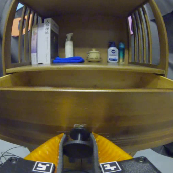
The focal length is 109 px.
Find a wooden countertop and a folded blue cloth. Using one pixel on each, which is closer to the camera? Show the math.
Wooden countertop: pixel (131, 67), depth ~ 30.3 cm
Folded blue cloth: pixel (68, 59), depth ~ 47.7 cm
Compare the depths: 30.3 < 47.7
Answer: wooden countertop
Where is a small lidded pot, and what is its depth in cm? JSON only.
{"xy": [93, 55], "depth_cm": 52.5}
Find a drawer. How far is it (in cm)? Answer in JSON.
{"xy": [83, 110], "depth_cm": 13.3}
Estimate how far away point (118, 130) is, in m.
0.141
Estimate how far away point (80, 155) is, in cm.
9.9
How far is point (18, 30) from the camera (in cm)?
82.1
